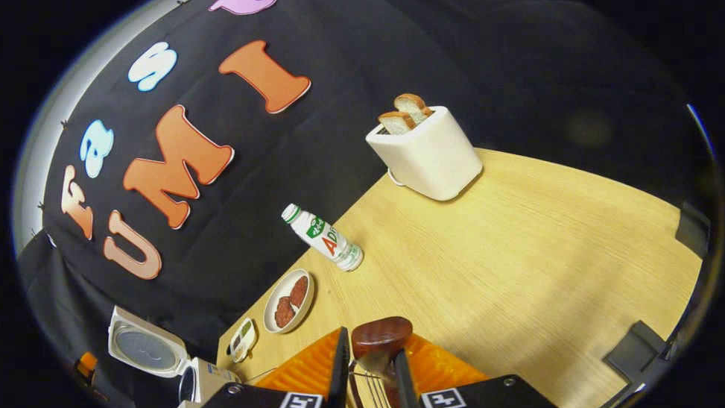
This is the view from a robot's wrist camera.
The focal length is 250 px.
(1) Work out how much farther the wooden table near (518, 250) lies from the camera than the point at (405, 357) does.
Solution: The gap is 6.3 inches.
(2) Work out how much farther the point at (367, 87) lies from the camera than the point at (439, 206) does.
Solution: The gap is 8.9 inches.
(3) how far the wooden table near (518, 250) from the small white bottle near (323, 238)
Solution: roughly 13.2 inches
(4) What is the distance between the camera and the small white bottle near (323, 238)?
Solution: Roughly 17.5 inches from the viewpoint.
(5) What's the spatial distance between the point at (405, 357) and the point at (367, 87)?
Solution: They're about 29.9 inches apart.
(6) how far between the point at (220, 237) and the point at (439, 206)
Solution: Estimated: 27.4 inches.
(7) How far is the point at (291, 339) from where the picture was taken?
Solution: Looks like 17.2 inches.
